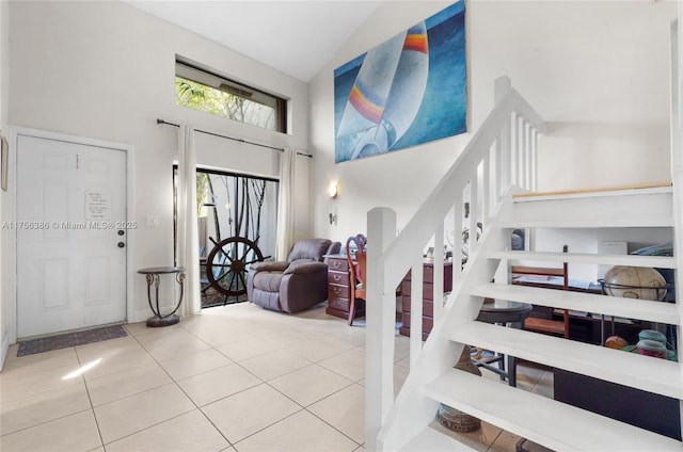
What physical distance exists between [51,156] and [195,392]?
293cm

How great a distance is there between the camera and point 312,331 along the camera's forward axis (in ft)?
11.0

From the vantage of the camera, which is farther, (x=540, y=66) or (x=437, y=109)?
(x=437, y=109)

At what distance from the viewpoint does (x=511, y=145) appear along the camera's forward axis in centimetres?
227

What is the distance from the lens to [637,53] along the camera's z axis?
252 cm

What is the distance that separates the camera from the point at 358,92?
462cm

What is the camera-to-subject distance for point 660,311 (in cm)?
120

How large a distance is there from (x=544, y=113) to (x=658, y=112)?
2.57 ft

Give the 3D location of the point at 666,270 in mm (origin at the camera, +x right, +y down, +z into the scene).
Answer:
(2121, 289, 2051)

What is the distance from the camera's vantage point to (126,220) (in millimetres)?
3635

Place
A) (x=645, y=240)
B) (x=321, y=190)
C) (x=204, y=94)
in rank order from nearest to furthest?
(x=645, y=240)
(x=204, y=94)
(x=321, y=190)

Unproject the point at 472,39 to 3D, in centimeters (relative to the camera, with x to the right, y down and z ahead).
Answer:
(144, -205, 346)

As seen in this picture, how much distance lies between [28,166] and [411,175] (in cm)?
406

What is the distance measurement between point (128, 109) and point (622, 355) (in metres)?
4.69

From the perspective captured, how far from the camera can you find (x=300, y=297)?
3.95 m

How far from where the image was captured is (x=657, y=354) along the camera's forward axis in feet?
4.70

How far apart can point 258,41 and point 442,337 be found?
4693 millimetres

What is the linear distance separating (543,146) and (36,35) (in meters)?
5.07

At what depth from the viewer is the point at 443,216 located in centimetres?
150

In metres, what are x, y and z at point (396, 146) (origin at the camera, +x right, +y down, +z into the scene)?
(0.72, -1.04, 4.13)

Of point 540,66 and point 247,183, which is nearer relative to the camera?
point 540,66

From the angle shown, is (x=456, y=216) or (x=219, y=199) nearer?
(x=456, y=216)

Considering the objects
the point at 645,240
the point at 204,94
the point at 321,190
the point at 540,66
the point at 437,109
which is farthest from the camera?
the point at 321,190
